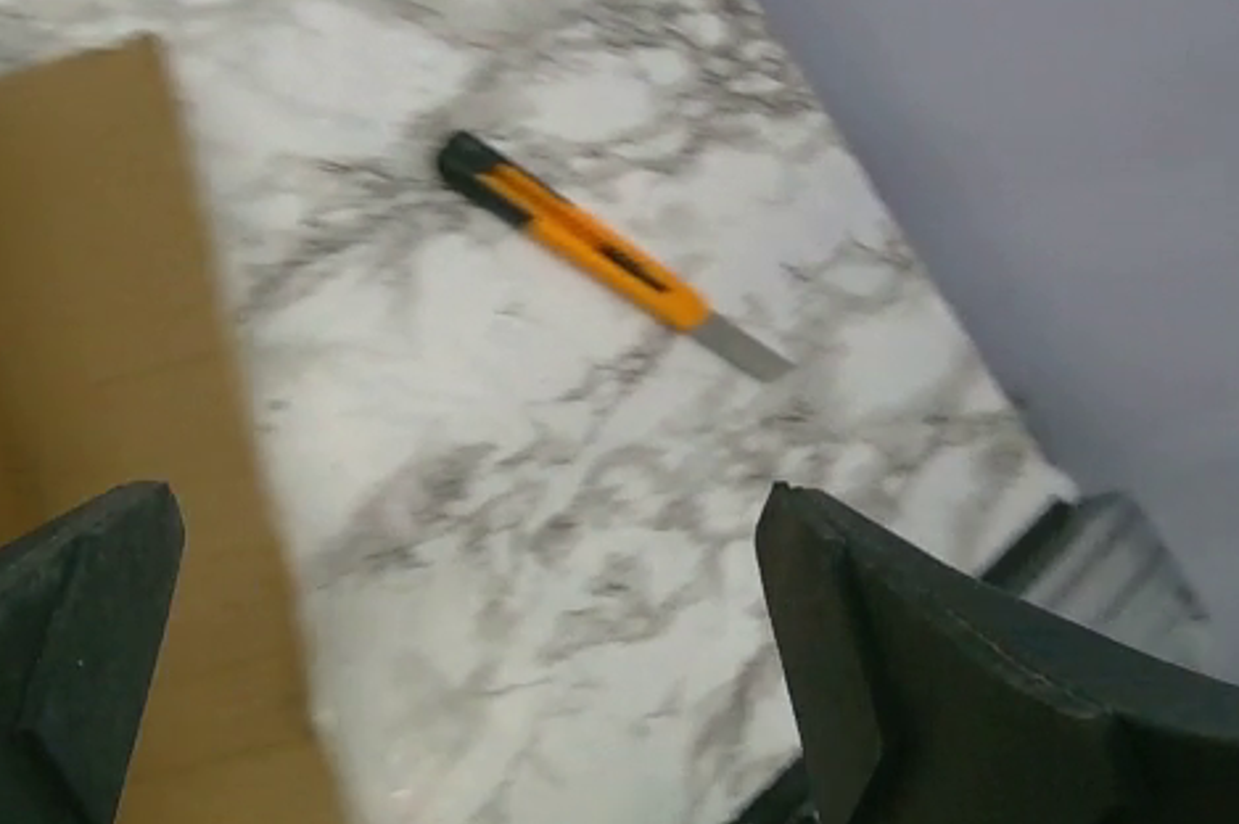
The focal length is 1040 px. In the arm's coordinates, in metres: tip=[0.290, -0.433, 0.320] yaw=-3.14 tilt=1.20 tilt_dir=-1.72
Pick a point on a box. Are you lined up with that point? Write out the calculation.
Box: pixel (35, 233)
Going straight down, the gripper lands at: (239, 622)
Offset right in the image: about -0.086 m
Offset up in the image: about 0.143 m
Image right, in the arm's axes = (cos(yaw), sin(yaw)) = (cos(-3.14), sin(-3.14)) = (-1.000, -0.002)
Image up, in the arm's axes = (-sin(yaw), cos(yaw)) = (0.002, -1.000)
Move = offset right * image right + offset up * image up = -0.086 * (-1.000, -0.002) + 0.143 * (0.002, -1.000) = (0.086, -0.143) m
New position = tip + move = (0.290, -0.433) + (0.086, -0.143) = (0.376, -0.576) m
Length of the move = sqrt(0.086^2 + (-0.143)^2) = 0.167 m
Lined up (within 0.02 m)? 0.167 >= 0.02, so no
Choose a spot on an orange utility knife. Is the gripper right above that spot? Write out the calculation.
Orange utility knife: pixel (468, 162)
Going straight down, the gripper lands at: (239, 622)
Offset right in the image: about 0.094 m
Offset up in the image: about 0.218 m
Image right, in the arm's axes = (cos(yaw), sin(yaw)) = (cos(-3.14), sin(-3.14)) = (-1.000, -0.002)
Image up, in the arm's axes = (-sin(yaw), cos(yaw)) = (0.002, -1.000)
Move = offset right * image right + offset up * image up = 0.094 * (-1.000, -0.002) + 0.218 * (0.002, -1.000) = (-0.094, -0.218) m
New position = tip + move = (0.290, -0.433) + (-0.094, -0.218) = (0.196, -0.651) m
Length of the move = sqrt((-0.094)^2 + (-0.218)^2) = 0.237 m
Lined up (within 0.02 m)? 0.237 >= 0.02, so no
